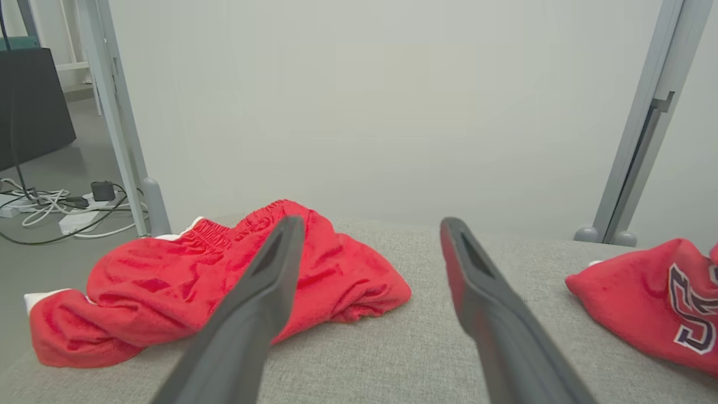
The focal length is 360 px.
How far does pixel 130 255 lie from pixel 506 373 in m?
0.338

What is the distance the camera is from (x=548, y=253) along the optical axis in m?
0.376

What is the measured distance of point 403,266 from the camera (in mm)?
350

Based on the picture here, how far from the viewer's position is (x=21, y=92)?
1.547m

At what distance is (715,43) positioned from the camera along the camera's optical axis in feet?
1.627

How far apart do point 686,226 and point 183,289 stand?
82.3cm

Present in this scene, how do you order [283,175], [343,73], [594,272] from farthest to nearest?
[283,175] > [343,73] > [594,272]

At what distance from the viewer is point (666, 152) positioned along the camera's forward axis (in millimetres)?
579

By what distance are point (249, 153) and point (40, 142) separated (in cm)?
150.8

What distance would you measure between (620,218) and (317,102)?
62.3 centimetres

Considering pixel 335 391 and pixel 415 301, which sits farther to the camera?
pixel 415 301

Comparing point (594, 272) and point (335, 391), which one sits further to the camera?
point (594, 272)

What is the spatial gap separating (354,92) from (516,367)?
0.656 meters

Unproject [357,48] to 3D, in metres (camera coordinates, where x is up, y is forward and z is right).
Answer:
(0.272, 0.637, 0.000)

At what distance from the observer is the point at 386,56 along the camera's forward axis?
63.1 centimetres

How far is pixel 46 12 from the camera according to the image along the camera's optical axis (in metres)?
2.625

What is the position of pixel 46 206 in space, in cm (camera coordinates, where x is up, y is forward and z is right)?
(-1.6, 122.4, -103.0)

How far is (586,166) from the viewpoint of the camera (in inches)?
24.52

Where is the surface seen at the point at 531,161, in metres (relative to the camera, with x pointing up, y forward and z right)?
(0.074, 0.644, 0.319)

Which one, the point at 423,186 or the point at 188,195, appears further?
the point at 188,195

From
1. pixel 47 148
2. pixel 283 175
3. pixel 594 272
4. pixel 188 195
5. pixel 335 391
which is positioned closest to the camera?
pixel 335 391

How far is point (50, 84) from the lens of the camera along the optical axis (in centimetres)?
165.4

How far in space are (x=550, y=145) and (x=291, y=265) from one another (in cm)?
65.4
